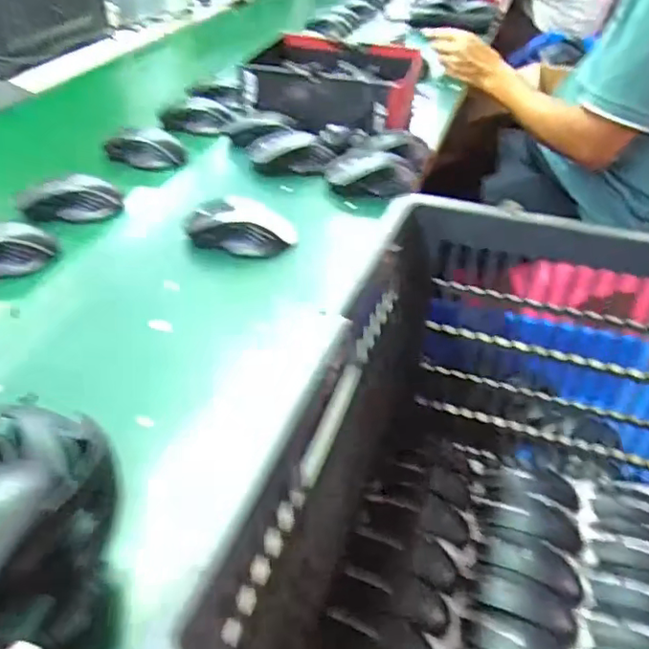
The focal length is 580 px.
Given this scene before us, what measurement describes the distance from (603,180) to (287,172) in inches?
23.32

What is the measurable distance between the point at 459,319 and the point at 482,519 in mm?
252

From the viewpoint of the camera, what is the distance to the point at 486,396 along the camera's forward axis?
109.4 centimetres

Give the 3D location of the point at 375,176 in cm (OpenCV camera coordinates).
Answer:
(6.5, -18.7, 73.8)

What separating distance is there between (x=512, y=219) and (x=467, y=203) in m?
0.045

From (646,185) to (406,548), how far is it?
743 mm

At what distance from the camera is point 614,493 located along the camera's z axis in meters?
0.701

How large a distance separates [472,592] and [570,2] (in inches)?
92.67

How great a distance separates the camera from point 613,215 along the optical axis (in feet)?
3.357

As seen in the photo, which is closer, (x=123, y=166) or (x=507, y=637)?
(x=507, y=637)

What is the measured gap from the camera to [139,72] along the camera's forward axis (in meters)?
1.178

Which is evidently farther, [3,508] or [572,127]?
[572,127]

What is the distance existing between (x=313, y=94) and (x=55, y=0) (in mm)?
558

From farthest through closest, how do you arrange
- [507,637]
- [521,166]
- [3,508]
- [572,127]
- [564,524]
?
[521,166] > [572,127] > [564,524] > [507,637] > [3,508]

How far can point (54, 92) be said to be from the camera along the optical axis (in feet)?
3.419

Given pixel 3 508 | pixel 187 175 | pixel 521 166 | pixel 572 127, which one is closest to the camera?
pixel 3 508

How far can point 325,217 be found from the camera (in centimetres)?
70.7

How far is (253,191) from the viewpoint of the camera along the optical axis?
2.378 ft

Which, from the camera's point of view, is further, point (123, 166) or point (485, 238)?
point (123, 166)

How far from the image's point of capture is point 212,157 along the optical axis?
0.804 m

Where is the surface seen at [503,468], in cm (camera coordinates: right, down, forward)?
(22.1, 17.8, 72.2)

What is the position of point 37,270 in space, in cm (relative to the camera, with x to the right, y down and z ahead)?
(-30.2, -5.7, 61.6)

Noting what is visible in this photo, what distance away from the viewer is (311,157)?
0.758 m
